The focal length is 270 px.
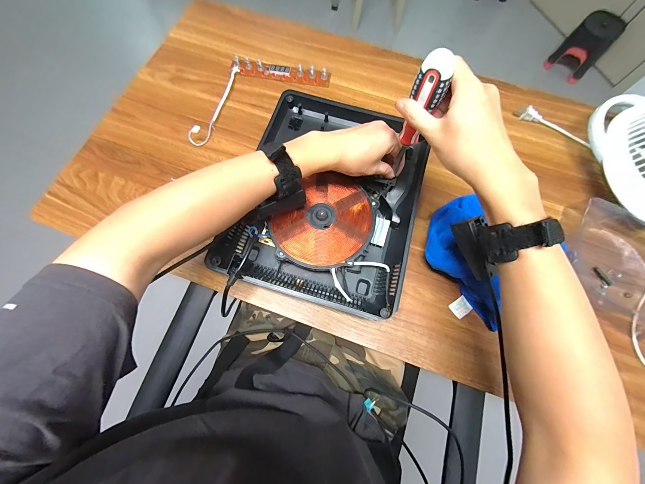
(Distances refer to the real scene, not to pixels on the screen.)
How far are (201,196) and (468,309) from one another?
0.403 meters

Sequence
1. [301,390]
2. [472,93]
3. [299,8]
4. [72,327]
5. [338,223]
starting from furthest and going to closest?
1. [299,8]
2. [301,390]
3. [338,223]
4. [472,93]
5. [72,327]

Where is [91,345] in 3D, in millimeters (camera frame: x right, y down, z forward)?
(-178, 80, 209)

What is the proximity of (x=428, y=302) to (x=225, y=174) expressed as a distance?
34.4cm

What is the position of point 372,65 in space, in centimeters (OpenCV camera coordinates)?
(10.6, -37.6, 58.1)

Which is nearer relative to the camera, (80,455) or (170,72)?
(80,455)

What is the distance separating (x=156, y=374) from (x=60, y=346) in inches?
13.02

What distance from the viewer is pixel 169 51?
57.9cm

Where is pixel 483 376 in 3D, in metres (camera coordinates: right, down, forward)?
(0.231, 0.193, 0.390)

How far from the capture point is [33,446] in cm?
18.1

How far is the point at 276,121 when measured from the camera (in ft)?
1.555

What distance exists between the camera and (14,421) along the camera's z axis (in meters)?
0.171

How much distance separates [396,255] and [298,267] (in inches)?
6.06

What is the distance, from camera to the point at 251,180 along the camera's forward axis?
293 millimetres

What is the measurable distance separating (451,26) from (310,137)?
8.494ft

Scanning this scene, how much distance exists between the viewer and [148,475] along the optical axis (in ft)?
0.727

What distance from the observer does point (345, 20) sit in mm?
1730

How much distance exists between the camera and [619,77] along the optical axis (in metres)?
1.713

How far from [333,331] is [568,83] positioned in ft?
7.539

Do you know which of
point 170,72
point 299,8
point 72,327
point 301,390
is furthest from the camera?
point 299,8

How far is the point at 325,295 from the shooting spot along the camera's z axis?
405 mm

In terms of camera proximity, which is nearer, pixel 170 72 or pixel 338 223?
pixel 338 223

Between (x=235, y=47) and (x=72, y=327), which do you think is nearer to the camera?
(x=72, y=327)
